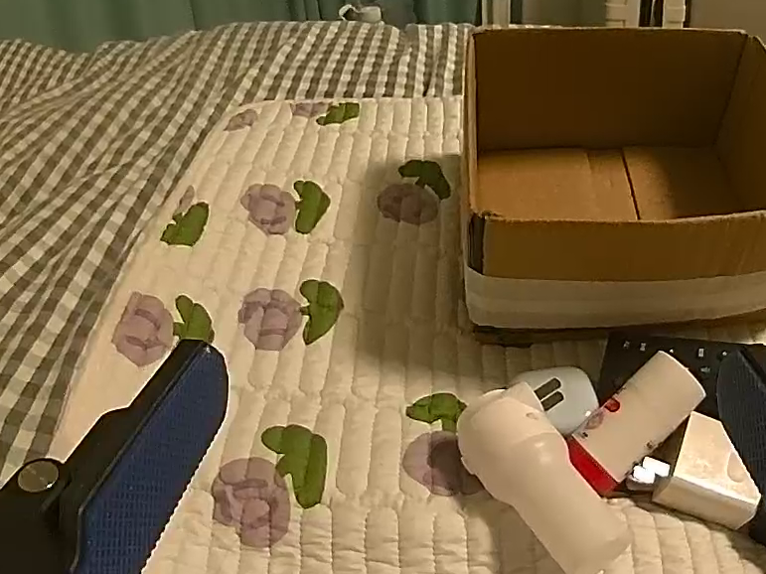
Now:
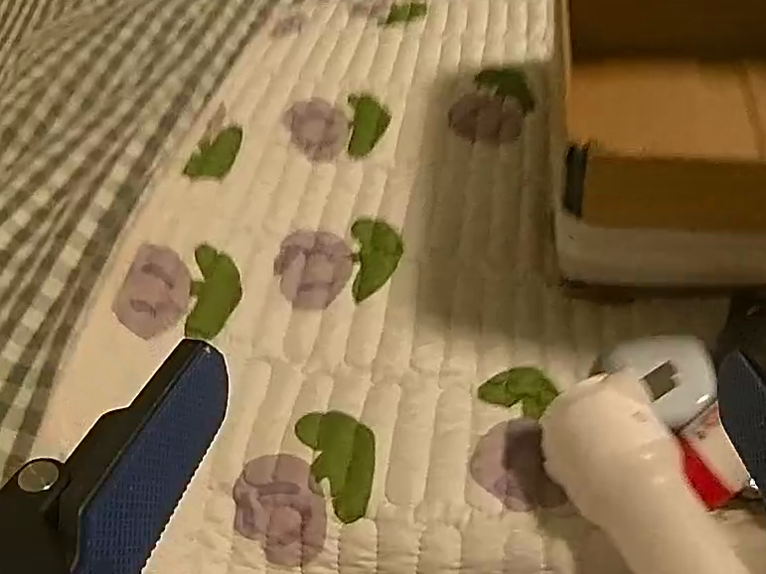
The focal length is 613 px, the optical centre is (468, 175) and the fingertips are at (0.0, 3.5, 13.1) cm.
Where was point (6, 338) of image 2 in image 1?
[17, 362]
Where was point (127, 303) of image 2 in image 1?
[123, 338]
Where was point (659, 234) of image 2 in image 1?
[548, 286]
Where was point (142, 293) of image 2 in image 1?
[134, 331]
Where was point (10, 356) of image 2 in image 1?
[22, 376]
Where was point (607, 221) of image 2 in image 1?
[503, 274]
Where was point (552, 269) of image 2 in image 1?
[464, 321]
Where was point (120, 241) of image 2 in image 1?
[114, 290]
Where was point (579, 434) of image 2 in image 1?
[487, 434]
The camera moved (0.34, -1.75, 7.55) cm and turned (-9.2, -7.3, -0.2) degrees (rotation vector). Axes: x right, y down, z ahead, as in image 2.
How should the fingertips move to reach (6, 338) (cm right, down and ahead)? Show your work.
Match in image 1: (17, 362)
Lens distortion: significant, but it mostly cancels in the depth
Without the rotation = (17, 362) rotated by (9.2, 7.3, 0.2) degrees = (139, 247)
Parallax in x = 139 - 6 = 133 px
Pixels from centre = 139 - 468 = -329 px
Depth = (focal length * move right - pixels from centre * move ahead) / parallax = (613 * 0.34 - (-329) * 7.55) / 133 = (208.42 - (-2483.95)) / 133 = 2692.37 / 133 = 20.2 cm
Right of the camera ~ -19.9 cm
Down from the camera ~ 7.0 cm
From the fingertips = (right, down, depth) - fingertips = (-19.9, 7.0, 20.2) - (0.0, 3.5, 13.1) = (-19.9, 3.5, 7.1) cm
Is that point where the fingertips would close? no
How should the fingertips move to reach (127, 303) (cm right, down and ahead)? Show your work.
Match in image 1: (123, 338)
Lens distortion: too large to triangulate
Estimated depth ~ 22.9 cm
Right of the camera ~ -14.6 cm
Down from the camera ~ 5.5 cm
From the fingertips = (right, down, depth) - fingertips = (-14.6, 5.5, 22.9) - (0.0, 3.5, 13.1) = (-14.6, 2.0, 9.8) cm
Is that point where the fingertips would close? no
